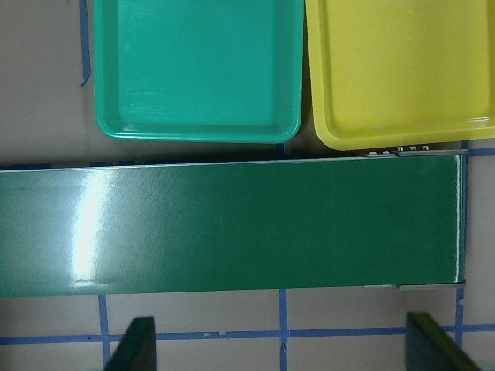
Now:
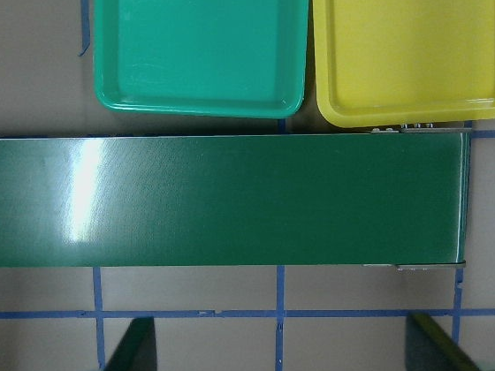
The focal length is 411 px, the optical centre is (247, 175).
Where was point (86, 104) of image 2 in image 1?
[87, 133]
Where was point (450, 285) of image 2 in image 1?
[451, 302]
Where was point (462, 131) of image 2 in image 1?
[458, 153]
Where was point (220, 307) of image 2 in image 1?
[224, 329]
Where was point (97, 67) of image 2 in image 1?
[98, 97]
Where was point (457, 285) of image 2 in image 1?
[458, 302]
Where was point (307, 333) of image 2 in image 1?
[310, 353]
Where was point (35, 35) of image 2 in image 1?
[37, 67]
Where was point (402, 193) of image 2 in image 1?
[400, 214]
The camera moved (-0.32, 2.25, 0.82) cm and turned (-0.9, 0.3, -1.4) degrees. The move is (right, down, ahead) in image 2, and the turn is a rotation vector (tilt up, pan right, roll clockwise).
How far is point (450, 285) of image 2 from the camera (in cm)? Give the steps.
Match in image 1: (451, 302)
Lens distortion: small
Without the rotation = (451, 302) rotated by (0.9, -0.3, 1.4) degrees = (444, 300)
Parallax in y = 300 - 285 = 15 px
Pixels from centre = 300 - 175 = 125 px
Depth = (focal length * move down - pixels from centre * move ahead) / parallax = (411 * 2.25 - 125 * 0.82) / 15 = (924.75 - 102.5) / 15 = 822.25 / 15 = 54.8 cm
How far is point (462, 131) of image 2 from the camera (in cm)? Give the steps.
Match in image 1: (458, 153)
Lens distortion: small
Without the rotation = (458, 153) rotated by (0.9, -0.3, 1.4) degrees = (456, 152)
Parallax in y = 152 - 131 = 21 px
Pixels from centre = 152 - 175 = -23 px
Depth = (focal length * move down - pixels from centre * move ahead) / parallax = (411 * 2.25 - (-23) * 0.82) / 21 = (924.75 - (-18.86)) / 21 = 943.61 / 21 = 44.9 cm
